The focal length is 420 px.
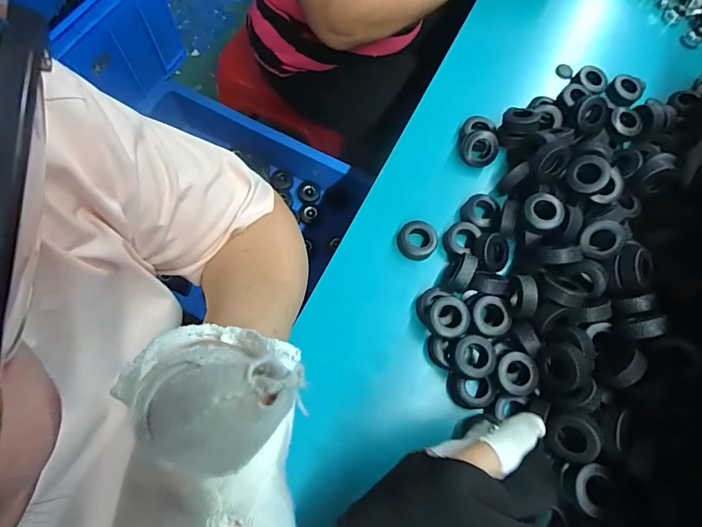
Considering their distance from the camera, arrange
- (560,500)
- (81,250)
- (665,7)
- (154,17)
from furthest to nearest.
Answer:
(154,17), (665,7), (560,500), (81,250)

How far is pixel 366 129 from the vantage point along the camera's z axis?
30.15 inches

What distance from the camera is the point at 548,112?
0.453 metres

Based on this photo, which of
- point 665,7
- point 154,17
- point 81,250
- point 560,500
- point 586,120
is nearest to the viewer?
point 81,250

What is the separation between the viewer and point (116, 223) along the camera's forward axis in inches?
9.05

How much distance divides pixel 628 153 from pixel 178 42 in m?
1.522

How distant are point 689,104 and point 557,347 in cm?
36.8

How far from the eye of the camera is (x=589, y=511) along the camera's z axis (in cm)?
30.8

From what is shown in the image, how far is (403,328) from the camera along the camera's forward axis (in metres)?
0.406

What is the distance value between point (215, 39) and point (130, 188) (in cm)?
151.3

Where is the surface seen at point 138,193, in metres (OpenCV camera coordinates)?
(-0.124, -0.041, 0.242)

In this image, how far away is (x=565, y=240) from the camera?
0.382 metres

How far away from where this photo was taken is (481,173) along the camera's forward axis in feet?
1.519

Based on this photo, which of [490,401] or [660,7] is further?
[660,7]

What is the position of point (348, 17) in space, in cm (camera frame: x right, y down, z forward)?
(-0.3, -27.9, 47.0)

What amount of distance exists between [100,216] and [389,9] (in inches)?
16.04

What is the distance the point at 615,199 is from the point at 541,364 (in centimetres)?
18.3

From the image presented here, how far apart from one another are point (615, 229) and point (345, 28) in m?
0.361

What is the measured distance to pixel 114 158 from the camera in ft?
0.744

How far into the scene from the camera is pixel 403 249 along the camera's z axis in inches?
16.03

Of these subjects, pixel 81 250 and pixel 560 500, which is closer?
pixel 81 250

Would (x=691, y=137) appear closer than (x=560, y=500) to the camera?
No

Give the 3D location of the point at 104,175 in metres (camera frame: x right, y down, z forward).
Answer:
(-0.132, -0.047, 0.222)
